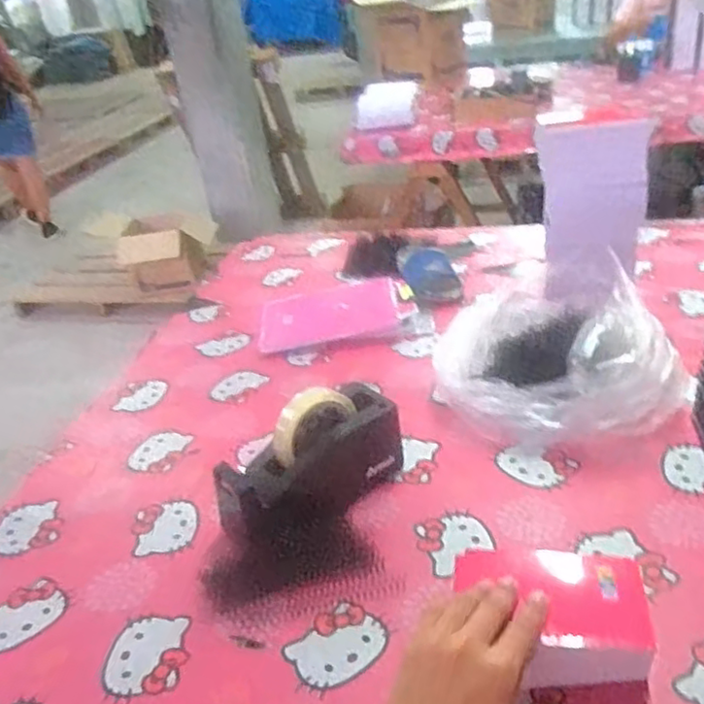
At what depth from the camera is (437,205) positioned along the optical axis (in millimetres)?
2867

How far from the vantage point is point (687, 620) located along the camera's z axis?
1.764 ft

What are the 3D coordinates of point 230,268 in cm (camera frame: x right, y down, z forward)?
(-24.4, -16.8, 136.3)

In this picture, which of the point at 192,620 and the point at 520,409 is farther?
the point at 520,409

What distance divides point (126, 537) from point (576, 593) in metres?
0.48

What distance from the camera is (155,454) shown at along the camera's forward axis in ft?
2.77

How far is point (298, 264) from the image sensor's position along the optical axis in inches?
53.28

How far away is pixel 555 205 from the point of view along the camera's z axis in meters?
0.93

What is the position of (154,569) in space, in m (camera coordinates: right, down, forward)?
(-0.202, 0.226, 0.683)

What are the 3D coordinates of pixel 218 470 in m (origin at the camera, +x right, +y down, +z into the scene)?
(-0.133, 0.121, 0.669)

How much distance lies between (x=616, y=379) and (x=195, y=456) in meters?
0.51

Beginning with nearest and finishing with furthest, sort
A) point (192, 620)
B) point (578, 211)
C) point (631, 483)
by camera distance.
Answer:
point (192, 620)
point (631, 483)
point (578, 211)

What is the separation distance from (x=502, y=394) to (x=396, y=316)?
0.32 meters

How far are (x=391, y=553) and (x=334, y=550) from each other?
57mm

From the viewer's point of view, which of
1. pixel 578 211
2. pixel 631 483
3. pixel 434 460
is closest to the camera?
pixel 631 483

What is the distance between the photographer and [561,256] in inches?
36.26

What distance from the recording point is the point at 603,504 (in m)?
0.66

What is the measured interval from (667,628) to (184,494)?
522 millimetres

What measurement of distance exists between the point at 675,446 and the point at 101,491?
67.7 cm

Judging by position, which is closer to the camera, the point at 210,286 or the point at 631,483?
the point at 631,483

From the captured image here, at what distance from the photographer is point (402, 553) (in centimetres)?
64.7

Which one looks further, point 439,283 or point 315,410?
point 439,283

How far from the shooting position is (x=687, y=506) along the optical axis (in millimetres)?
647
